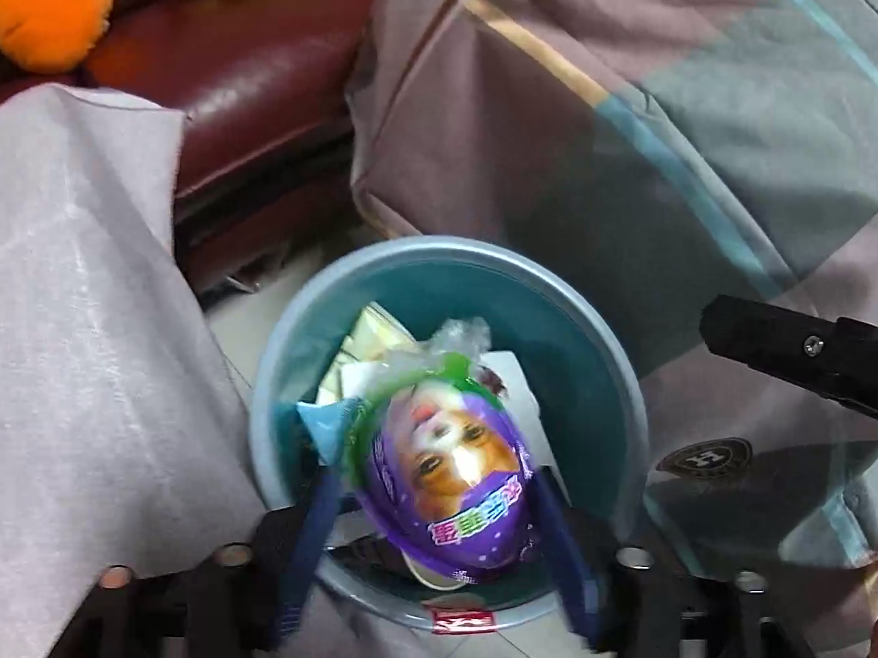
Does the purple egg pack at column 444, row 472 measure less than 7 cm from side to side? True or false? true
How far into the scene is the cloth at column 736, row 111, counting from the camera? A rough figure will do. roughly 16 cm
